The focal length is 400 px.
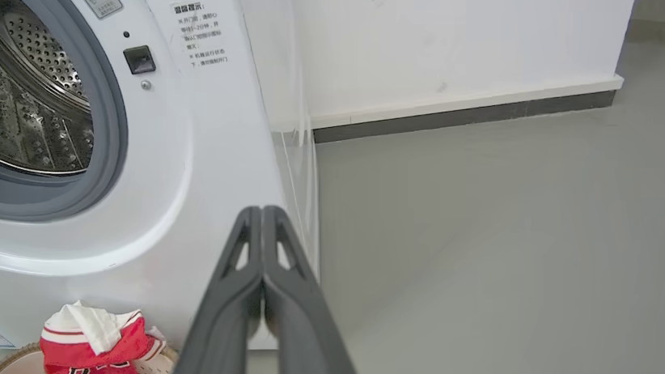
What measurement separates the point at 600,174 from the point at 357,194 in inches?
18.10

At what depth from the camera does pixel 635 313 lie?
24.91 inches

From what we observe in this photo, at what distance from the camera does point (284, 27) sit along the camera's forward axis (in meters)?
0.550

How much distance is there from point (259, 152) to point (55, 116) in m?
0.604

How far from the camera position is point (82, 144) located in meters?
0.706

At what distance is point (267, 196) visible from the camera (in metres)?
0.394

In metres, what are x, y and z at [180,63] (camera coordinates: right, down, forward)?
(-0.121, -0.099, 0.306)

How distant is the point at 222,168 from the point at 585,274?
1.993 ft

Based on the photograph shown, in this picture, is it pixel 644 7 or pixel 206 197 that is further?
pixel 644 7

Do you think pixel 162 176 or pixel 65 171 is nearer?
pixel 162 176

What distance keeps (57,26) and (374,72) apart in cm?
74.6

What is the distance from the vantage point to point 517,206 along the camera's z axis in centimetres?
82.2

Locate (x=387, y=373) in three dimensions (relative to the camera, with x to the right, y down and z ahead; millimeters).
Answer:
(77, 268, 592)

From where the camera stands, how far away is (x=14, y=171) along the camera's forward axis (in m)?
0.487

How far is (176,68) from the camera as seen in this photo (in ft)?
1.025

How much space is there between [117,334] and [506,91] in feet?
3.058

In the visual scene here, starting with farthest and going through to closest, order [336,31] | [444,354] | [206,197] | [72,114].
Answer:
[336,31], [72,114], [444,354], [206,197]

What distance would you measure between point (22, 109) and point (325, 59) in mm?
642

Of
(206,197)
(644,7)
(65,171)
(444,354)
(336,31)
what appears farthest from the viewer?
(644,7)

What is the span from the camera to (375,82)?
3.194 feet

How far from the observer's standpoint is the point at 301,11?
2.851 feet

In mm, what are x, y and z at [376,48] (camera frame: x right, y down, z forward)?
(92, -307, 924)

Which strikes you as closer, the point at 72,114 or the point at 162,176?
the point at 162,176
